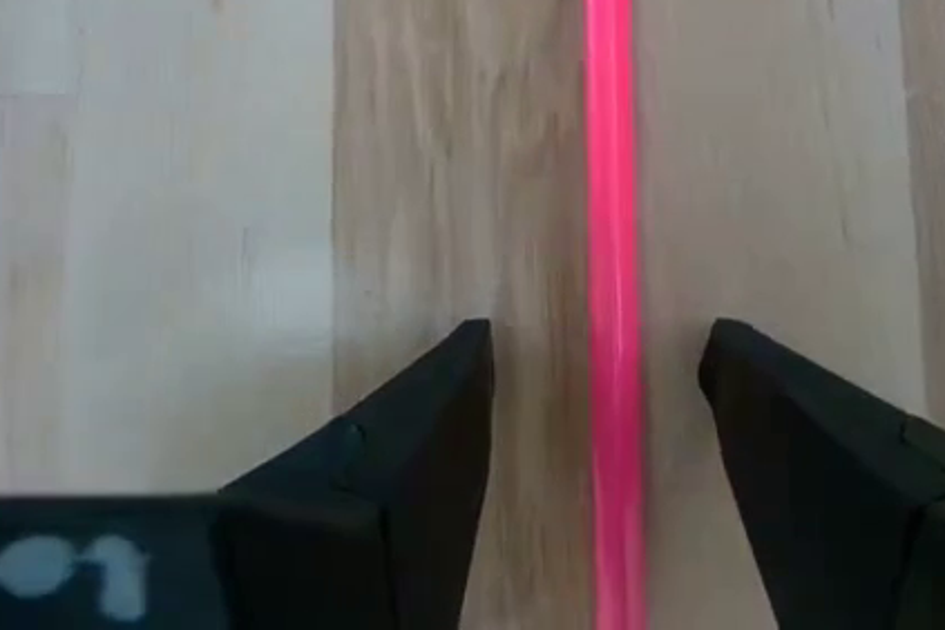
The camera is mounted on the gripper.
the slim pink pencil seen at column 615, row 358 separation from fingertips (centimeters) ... 1.7
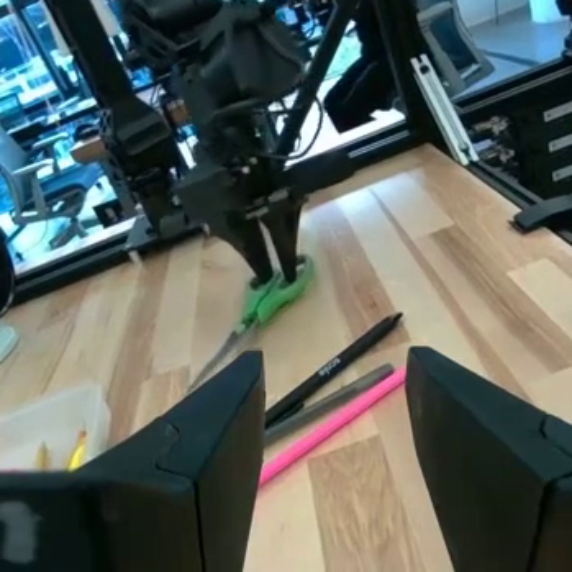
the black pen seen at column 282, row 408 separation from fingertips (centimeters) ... 26.0
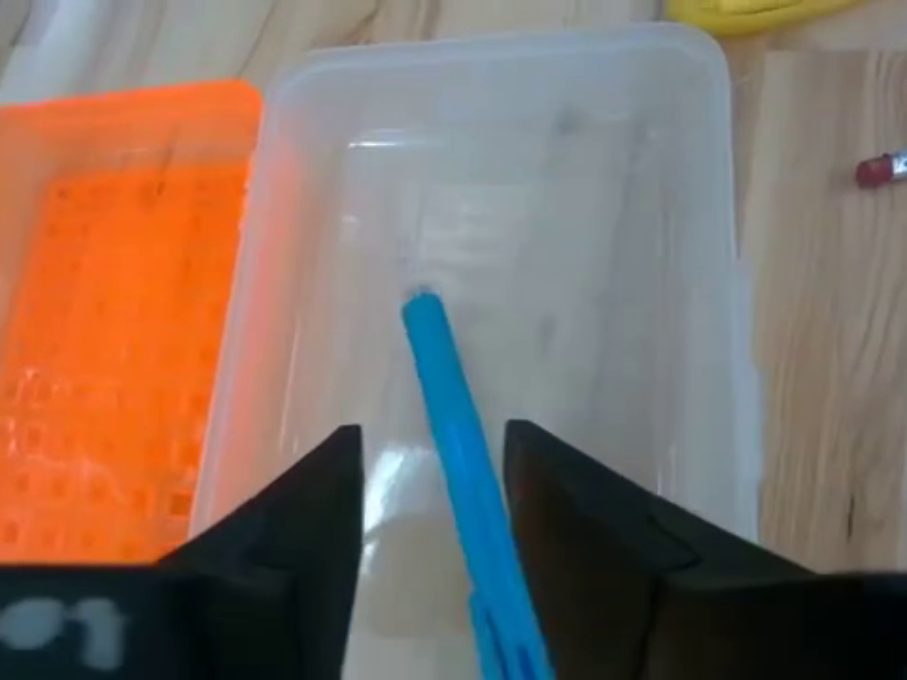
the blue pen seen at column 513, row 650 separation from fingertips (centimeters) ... 7.4
